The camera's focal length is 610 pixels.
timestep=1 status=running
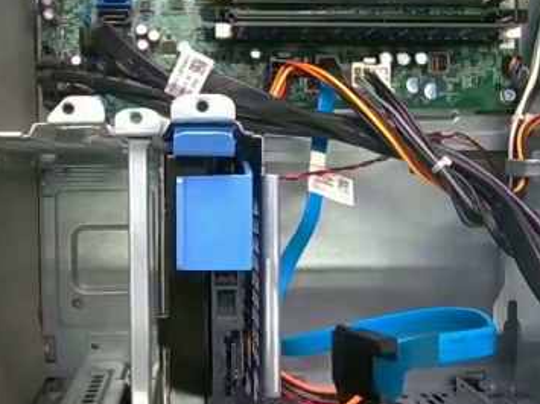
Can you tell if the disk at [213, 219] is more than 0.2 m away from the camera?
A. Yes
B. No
B. No
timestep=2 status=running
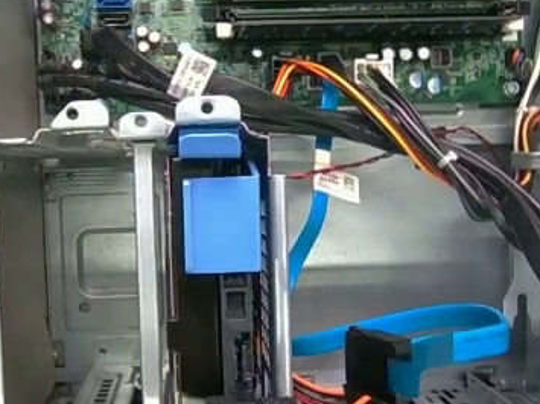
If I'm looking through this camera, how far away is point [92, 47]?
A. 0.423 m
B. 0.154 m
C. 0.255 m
C. 0.255 m
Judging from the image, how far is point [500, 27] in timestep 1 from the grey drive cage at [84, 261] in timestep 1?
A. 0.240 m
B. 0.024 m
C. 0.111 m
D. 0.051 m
A. 0.240 m
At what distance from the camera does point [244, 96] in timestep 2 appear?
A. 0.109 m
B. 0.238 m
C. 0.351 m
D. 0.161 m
B. 0.238 m
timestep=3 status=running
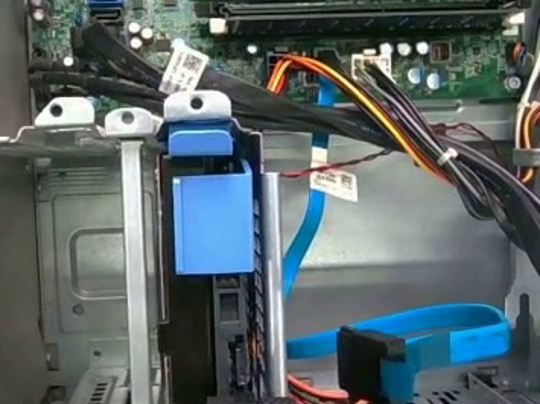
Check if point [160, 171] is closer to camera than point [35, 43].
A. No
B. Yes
B. Yes
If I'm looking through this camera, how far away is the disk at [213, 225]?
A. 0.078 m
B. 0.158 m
B. 0.158 m
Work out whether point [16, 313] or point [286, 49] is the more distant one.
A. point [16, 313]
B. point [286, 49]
B. point [286, 49]
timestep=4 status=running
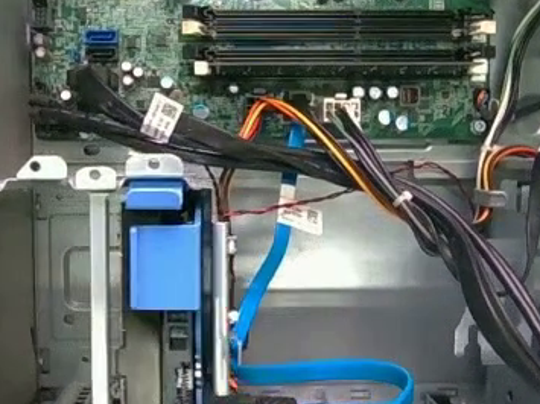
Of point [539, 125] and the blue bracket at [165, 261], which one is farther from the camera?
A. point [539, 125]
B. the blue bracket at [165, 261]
A. point [539, 125]
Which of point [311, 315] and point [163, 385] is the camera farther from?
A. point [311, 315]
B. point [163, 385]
A. point [311, 315]
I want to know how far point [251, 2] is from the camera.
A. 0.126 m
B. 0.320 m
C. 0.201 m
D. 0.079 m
B. 0.320 m
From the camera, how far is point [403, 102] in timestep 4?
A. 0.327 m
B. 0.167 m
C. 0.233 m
A. 0.327 m
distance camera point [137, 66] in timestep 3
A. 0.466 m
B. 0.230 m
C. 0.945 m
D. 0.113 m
B. 0.230 m
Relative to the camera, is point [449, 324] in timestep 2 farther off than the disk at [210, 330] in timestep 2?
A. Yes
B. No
A. Yes
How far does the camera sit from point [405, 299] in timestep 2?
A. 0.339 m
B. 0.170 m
A. 0.339 m
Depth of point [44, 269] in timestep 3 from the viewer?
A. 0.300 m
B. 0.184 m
A. 0.300 m
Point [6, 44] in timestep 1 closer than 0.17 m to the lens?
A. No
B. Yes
A. No
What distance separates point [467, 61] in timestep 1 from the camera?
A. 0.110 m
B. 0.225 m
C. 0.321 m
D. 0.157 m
C. 0.321 m
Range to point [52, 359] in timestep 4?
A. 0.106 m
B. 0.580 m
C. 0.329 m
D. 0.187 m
C. 0.329 m
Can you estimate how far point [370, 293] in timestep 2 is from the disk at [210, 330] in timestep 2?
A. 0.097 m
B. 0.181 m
B. 0.181 m
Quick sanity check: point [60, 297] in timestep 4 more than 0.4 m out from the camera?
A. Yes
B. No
B. No
